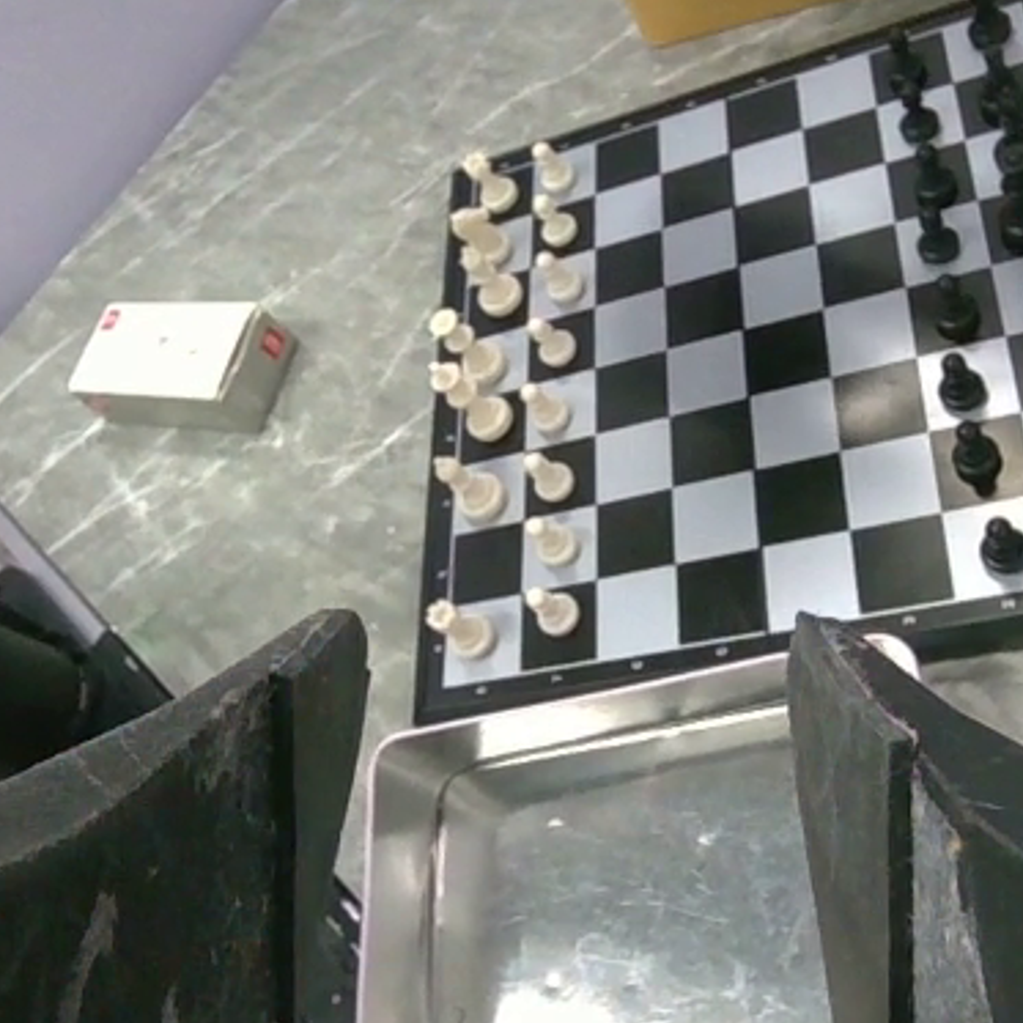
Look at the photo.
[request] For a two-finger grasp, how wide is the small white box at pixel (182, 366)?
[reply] 6.0 centimetres
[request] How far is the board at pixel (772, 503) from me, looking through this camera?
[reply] 43.0 centimetres
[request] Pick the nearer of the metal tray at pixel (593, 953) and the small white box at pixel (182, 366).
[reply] the metal tray
